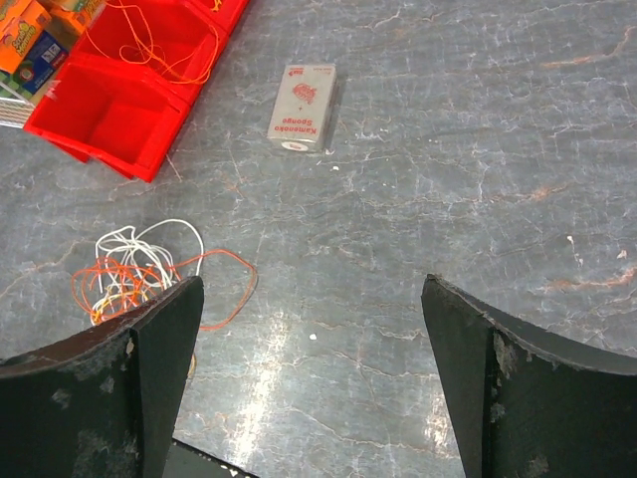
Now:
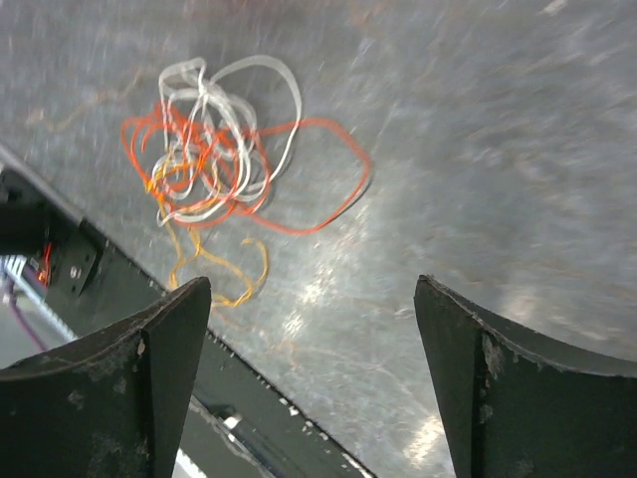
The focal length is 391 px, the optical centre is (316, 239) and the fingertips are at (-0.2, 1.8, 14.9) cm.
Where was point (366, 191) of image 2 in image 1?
[255, 288]
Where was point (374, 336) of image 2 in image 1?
[282, 385]
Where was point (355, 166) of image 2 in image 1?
[246, 274]
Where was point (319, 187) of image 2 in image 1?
[224, 293]
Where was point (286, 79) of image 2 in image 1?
[191, 228]
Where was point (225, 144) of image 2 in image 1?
[153, 276]
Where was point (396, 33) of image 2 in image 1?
[255, 192]
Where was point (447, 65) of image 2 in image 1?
[288, 204]
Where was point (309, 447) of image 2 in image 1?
out of view
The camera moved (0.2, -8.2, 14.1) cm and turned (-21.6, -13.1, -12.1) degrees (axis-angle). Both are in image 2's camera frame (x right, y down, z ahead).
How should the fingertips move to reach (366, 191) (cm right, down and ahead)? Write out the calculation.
Same point in image 1: (255, 288)
Lens distortion: small
Corrected for the turn = (255, 288) rotated by (21.6, 13.1, 12.1) degrees = (352, 134)
Parallax in y = 134 - 191 = -57 px
Pixels from centre = 134 - 239 = -105 px
Depth = (focal length * move down - pixels from centre * move ahead) / parallax = (391 * (-8.2) - (-105) * 14.1) / (-57) = (-3206.2 - (-1480.5)) / (-57) = -1725.7 / (-57) = 30.3 cm
Right of the camera = (x - centre x) * depth / focal length = (366 - 316) * 30.3 / 391 = 3.9 cm
Down from the camera = (y - centre y) * depth / focal length = (191 - 239) * 30.3 / 391 = -3.7 cm
From the fingertips = (right, down, depth) - fingertips = (3.9, -3.7, 30.3) - (-0.2, 1.8, 14.9) = (4.1, -5.5, 15.4) cm
If I closed now, would that point be between the fingertips? no
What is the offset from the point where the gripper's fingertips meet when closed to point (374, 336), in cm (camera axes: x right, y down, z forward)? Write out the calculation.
Same point in image 1: (282, 385)
Lens distortion: small
Corrected for the turn = (282, 385) rotated by (21.6, 13.1, 12.1) degrees = (359, 231)
Parallax in y = 231 - 336 = -105 px
Pixels from centre = 231 - 239 = -8 px
Depth = (focal length * move down - pixels from centre * move ahead) / parallax = (391 * (-8.2) - (-8) * 14.1) / (-105) = (-3206.2 - (-112.8)) / (-105) = -3093.4 / (-105) = 29.5 cm
Right of the camera = (x - centre x) * depth / focal length = (374 - 316) * 29.5 / 391 = 4.4 cm
Down from the camera = (y - centre y) * depth / focal length = (336 - 239) * 29.5 / 391 = 7.3 cm
From the fingertips = (right, down, depth) - fingertips = (4.4, 7.3, 29.5) - (-0.2, 1.8, 14.9) = (4.6, 5.5, 14.6) cm
If I closed now, would that point be between the fingertips? no
